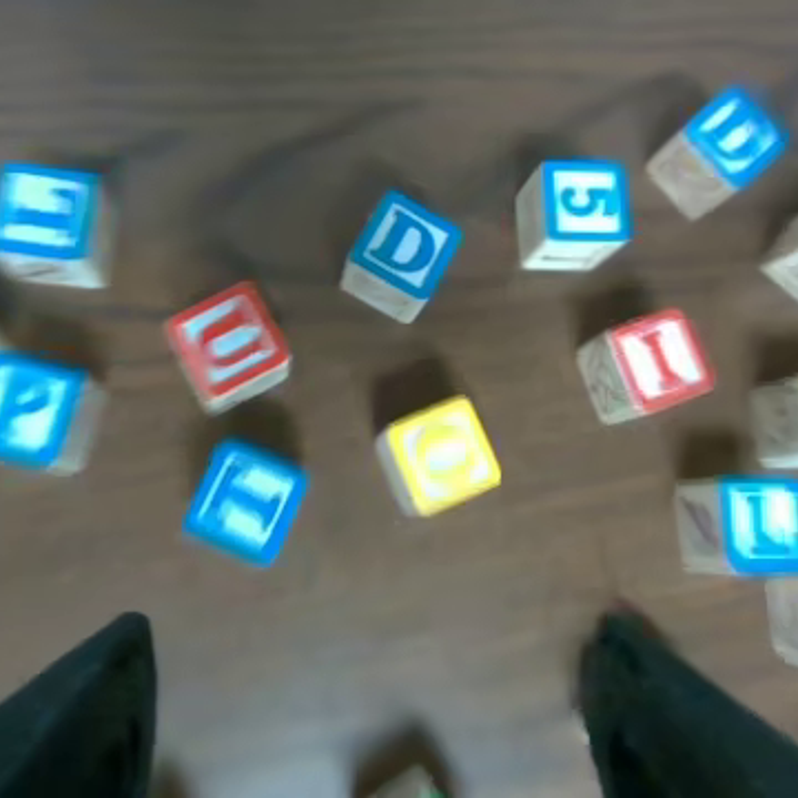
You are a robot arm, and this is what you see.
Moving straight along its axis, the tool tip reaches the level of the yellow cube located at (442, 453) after 5.1in.
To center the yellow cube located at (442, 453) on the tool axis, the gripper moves 1.0in right and 1.8in down.
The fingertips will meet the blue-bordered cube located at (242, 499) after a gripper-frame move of 1.4in left, 2.1in down and 4.5in forward.
